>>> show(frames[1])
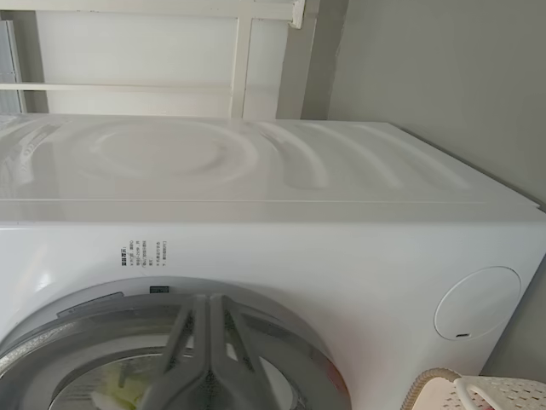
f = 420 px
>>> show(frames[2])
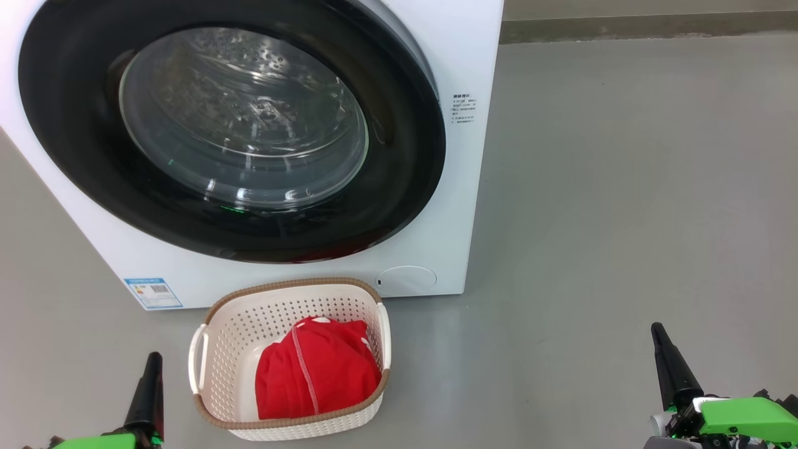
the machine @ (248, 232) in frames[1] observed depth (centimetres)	37
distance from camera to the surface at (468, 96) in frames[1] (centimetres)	66
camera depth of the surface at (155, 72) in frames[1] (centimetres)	111
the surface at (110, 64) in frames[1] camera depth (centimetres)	107
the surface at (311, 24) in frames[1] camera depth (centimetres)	106
